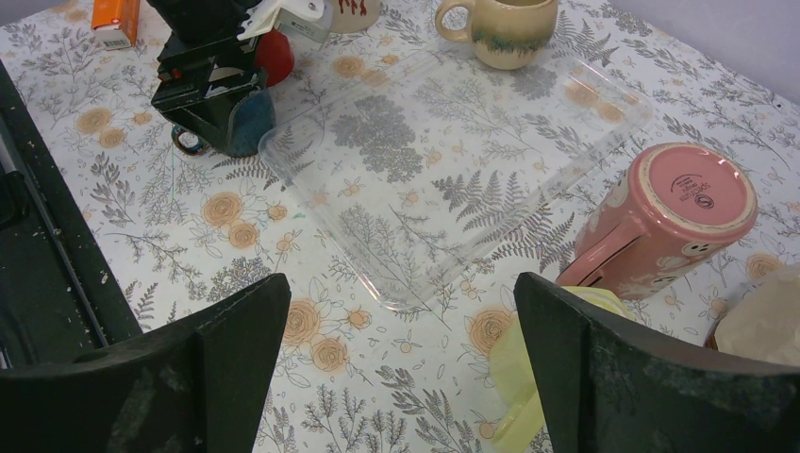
For a narrow frame that holds only half the photo, right or left, which half should go in so the pink cup is included?
Right
If the tan mug and the pink cup were packed in a box in reverse order from how the photo shows them, which side would the pink cup be on, left or right?
Left
Should someone who says the tan mug appears left of the gripper in the wrist camera view be corrected?
Yes
